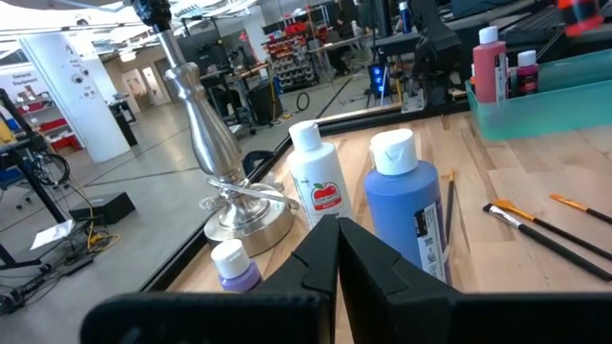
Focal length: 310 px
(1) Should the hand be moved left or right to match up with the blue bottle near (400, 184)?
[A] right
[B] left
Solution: [A]
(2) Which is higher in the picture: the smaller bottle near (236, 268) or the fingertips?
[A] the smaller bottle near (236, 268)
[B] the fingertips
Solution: [B]
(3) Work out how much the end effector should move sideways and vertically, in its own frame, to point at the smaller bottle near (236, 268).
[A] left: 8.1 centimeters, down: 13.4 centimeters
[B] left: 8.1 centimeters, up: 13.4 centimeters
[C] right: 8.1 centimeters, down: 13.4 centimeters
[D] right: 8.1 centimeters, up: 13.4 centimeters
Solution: [A]
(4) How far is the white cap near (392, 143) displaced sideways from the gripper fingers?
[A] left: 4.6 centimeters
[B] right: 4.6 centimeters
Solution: [B]
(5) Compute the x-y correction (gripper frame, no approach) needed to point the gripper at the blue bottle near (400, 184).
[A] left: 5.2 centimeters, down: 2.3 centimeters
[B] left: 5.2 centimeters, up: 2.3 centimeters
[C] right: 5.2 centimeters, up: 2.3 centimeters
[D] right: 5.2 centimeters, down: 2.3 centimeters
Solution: [D]
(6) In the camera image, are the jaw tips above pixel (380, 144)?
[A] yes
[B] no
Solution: [B]
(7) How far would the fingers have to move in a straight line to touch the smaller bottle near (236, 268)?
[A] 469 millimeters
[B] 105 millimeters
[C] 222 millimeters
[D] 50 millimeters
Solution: [C]
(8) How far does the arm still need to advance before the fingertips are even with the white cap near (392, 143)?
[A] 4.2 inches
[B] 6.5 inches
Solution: [A]
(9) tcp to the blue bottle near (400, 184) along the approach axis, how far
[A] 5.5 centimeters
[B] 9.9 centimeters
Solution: [B]
